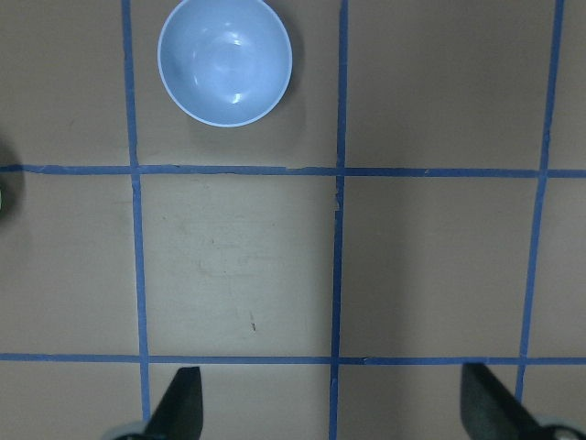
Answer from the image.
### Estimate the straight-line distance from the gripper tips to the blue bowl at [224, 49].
About 404 mm.

